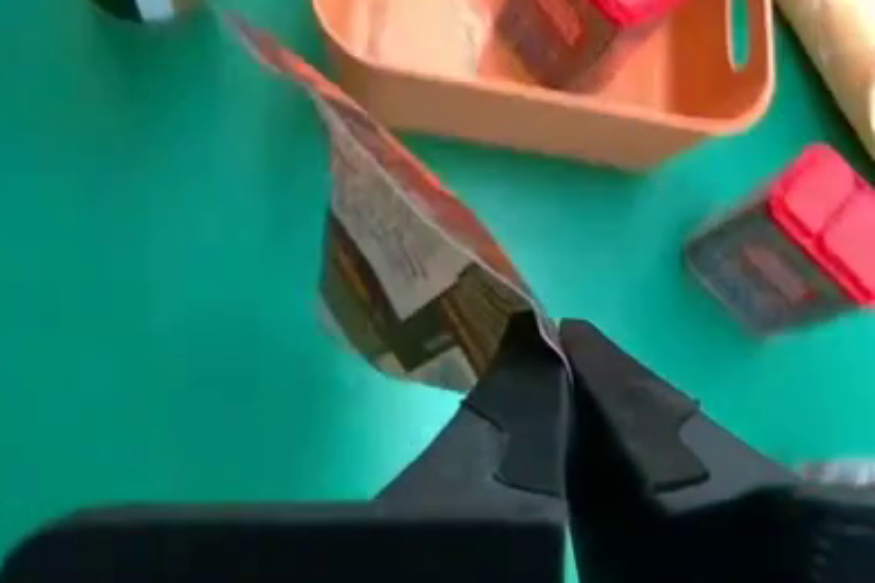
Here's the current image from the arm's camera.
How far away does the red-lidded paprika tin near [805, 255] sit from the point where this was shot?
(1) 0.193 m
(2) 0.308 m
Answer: 2
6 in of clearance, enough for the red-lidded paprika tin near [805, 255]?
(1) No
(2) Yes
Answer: 2
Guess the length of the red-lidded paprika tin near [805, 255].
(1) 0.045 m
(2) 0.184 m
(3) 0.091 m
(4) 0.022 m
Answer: 3
